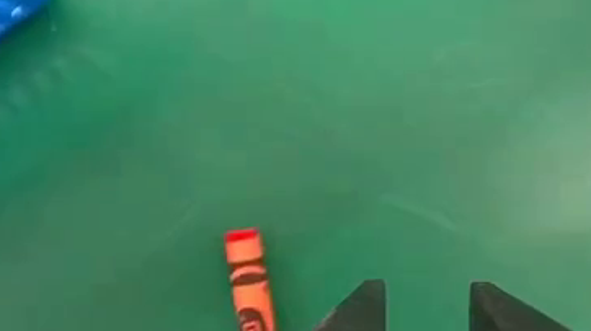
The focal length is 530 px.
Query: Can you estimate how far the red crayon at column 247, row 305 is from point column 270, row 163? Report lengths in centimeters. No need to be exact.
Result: A string stretched from point column 270, row 163 to the red crayon at column 247, row 305 would measure 4 centimeters.
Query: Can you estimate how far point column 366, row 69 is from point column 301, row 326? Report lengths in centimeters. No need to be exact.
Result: A string stretched from point column 301, row 326 to point column 366, row 69 would measure 7 centimeters.
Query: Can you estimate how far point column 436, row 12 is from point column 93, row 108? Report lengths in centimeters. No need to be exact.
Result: A string stretched from point column 93, row 108 to point column 436, row 12 would measure 10 centimeters.
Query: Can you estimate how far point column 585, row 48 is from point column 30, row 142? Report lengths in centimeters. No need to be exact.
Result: A string stretched from point column 30, row 142 to point column 585, row 48 would measure 15 centimeters.
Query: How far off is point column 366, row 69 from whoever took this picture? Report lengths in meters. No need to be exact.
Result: The distance between the lens and point column 366, row 69 is 0.14 meters.
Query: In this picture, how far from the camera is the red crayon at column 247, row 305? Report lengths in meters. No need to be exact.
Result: The z-distance from the camera to the red crayon at column 247, row 305 is 0.14 meters.
